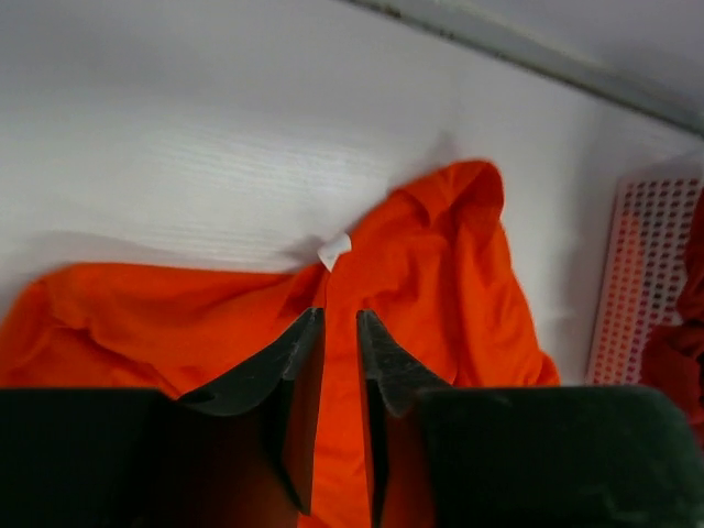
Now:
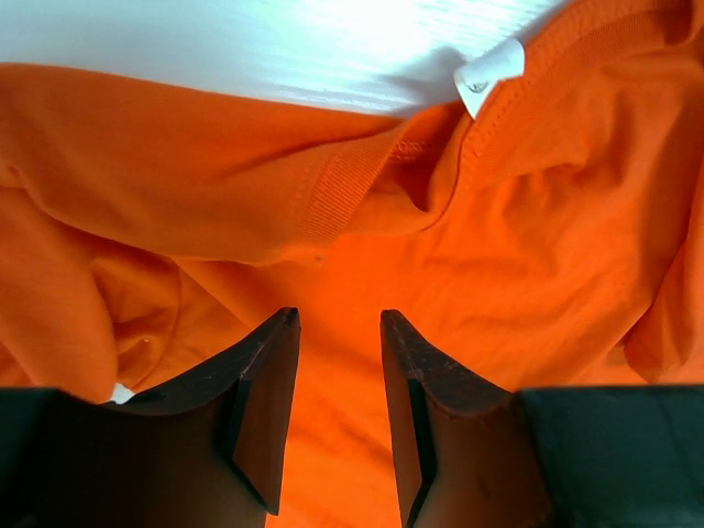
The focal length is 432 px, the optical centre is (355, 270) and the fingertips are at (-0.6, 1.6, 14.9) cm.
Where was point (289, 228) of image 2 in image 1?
[235, 341]
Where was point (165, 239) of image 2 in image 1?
[164, 353]
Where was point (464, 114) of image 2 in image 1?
[325, 270]
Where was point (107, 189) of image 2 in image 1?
[131, 325]
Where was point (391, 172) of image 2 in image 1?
[288, 304]
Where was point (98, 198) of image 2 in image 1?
[130, 332]
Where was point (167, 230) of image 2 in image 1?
[165, 347]
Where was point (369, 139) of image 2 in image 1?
[275, 286]
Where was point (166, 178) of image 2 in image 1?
[165, 317]
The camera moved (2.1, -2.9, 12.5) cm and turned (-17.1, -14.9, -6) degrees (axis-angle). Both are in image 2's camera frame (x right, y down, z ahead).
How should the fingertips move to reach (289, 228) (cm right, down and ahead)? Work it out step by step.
In image 1: (235, 341)
Lens distortion: small
Without the rotation = (235, 341) rotated by (17.1, 14.9, 6) degrees = (351, 204)
Disparity in x = 351 - 289 = 62 px
Pixels from centre = 351 - 355 = -4 px
Depth = (focal length · move right - pixels from centre · move ahead) / disparity = (432 · 2.1 - (-4) · 12.5) / 62 = (907.2 - (-50)) / 62 = 957.2 / 62 = 15.4 cm
Right of the camera = (x - centre x) · depth / focal length = (289 - 355) · 15.4 / 432 = -2.4 cm
Down from the camera = (y - centre y) · depth / focal length = (228 - 270) · 15.4 / 432 = -1.5 cm
From the fingertips = (right, down, depth) - fingertips = (-2.4, -1.5, 15.4) - (-0.6, 1.6, 14.9) = (-1.8, -3.1, 0.5) cm
Between the fingers? no
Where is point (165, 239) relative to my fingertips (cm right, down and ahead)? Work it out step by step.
In image 1: (164, 353)
Lens distortion: small
Without the rotation = (164, 353) rotated by (17.1, 14.9, 6) degrees = (288, 208)
Disparity in x = 288 - 165 = 123 px
Pixels from centre = 288 - 355 = -67 px
Depth = (focal length · move right - pixels from centre · move ahead) / disparity = (432 · 2.1 - (-67) · 12.5) / 123 = (907.2 - (-837.5)) / 123 = 1744.7 / 123 = 14.2 cm
Right of the camera = (x - centre x) · depth / focal length = (165 - 355) · 14.2 / 432 = -6.2 cm
Down from the camera = (y - centre y) · depth / focal length = (239 - 270) · 14.2 / 432 = -1.0 cm
From the fingertips = (right, down, depth) - fingertips = (-6.2, -1.0, 14.2) - (-0.6, 1.6, 14.9) = (-5.6, -2.6, -0.7) cm
Between the fingers? no
